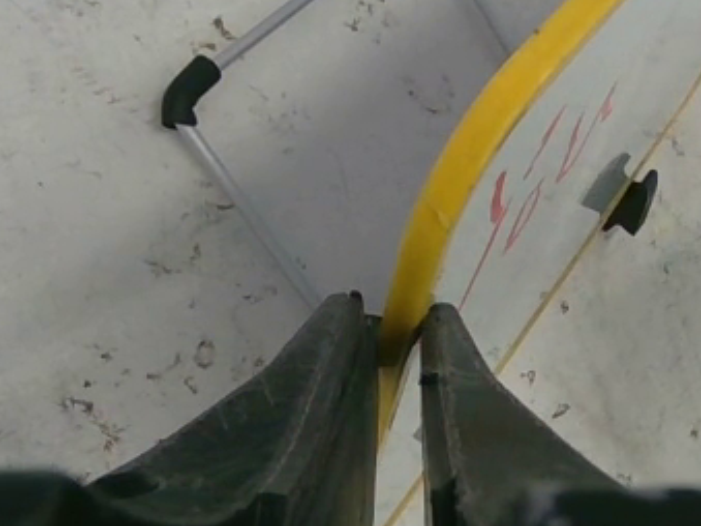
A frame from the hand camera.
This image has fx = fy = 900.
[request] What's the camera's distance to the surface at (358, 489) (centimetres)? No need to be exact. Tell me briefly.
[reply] The surface at (358, 489) lies at roughly 11cm from the camera.
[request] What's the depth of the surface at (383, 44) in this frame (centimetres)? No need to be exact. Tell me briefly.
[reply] The surface at (383, 44) lies at roughly 35cm from the camera.
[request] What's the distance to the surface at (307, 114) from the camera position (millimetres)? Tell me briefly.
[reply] The distance between the lens and the surface at (307, 114) is 324mm.
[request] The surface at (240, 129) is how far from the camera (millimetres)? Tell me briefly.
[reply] The estimated depth of the surface at (240, 129) from the camera is 309mm.
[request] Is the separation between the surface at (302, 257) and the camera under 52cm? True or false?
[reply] true
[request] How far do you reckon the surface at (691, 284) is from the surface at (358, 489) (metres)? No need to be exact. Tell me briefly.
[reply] A straight line from the surface at (691, 284) to the surface at (358, 489) would be 0.38m long.
